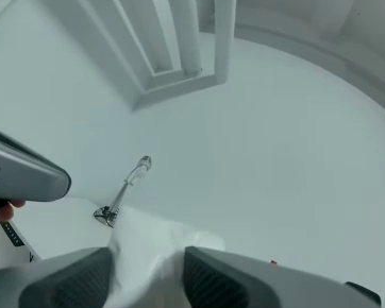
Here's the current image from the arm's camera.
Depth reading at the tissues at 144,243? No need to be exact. 104 mm
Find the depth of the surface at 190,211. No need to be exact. 862 mm
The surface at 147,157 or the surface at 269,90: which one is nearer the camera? The surface at 147,157
